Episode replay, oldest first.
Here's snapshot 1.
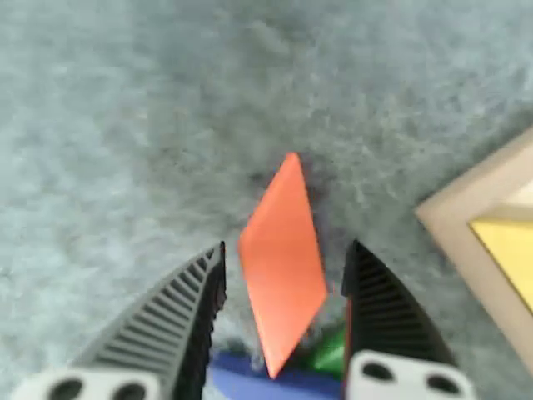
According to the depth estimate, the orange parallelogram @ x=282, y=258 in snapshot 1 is 0.113 m from the camera.
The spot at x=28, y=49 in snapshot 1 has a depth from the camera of 0.117 m.
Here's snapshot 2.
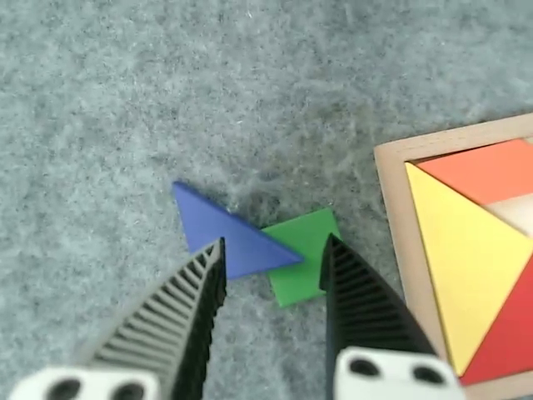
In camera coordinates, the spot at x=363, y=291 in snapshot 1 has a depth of 0.100 m.
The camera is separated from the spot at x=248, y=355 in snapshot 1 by 0.142 m.
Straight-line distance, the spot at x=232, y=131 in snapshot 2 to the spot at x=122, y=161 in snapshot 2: 0.054 m.
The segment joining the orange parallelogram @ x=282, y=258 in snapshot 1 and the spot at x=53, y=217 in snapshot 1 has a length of 0.083 m.
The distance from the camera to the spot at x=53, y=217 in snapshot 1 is 0.133 m.
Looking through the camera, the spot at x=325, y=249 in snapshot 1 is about 0.129 m away.
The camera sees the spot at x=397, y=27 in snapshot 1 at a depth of 0.108 m.
